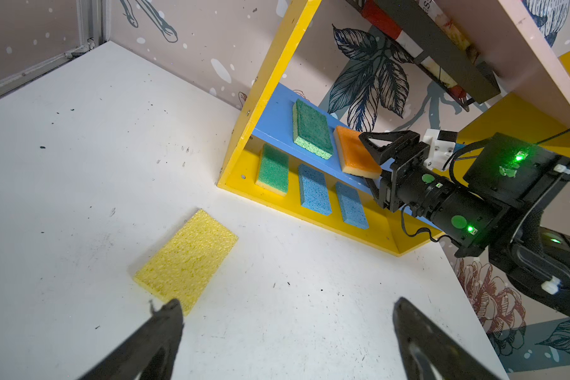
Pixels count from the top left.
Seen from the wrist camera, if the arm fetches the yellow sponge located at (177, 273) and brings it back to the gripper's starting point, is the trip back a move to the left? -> No
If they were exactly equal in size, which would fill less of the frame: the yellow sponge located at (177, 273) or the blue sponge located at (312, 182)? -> The blue sponge
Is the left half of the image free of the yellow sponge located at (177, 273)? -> No
